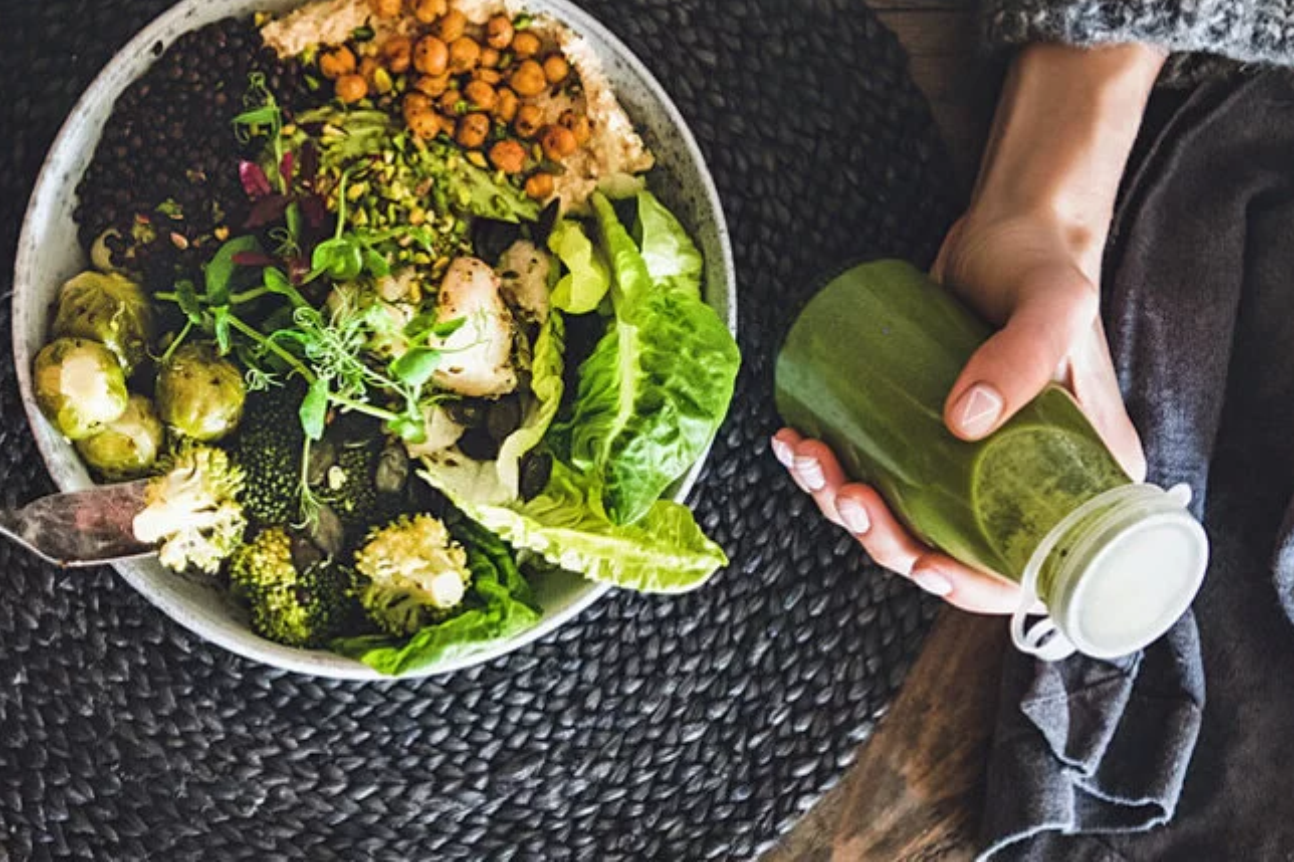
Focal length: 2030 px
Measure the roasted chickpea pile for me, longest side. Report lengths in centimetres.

8.8

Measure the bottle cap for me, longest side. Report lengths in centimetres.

4.9

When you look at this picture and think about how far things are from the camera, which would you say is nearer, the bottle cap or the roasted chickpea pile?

bottle cap

